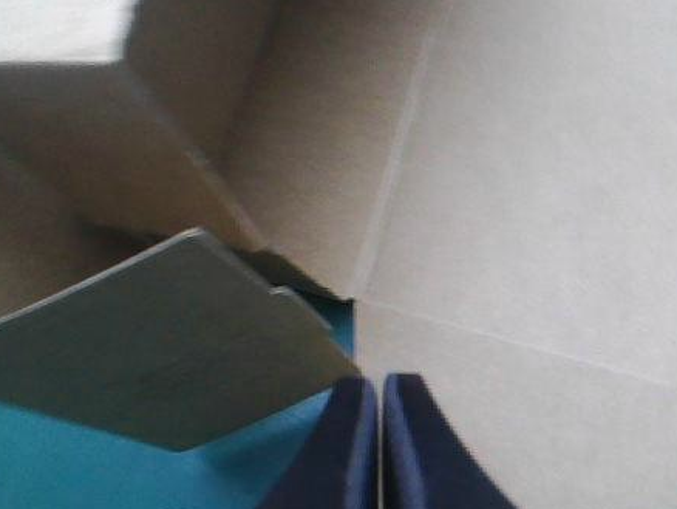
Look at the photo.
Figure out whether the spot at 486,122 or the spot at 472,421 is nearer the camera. The spot at 472,421 is the nearer one.
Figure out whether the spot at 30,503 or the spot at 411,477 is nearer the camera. The spot at 411,477 is the nearer one.
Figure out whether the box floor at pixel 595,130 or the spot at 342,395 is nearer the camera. The spot at 342,395 is the nearer one.
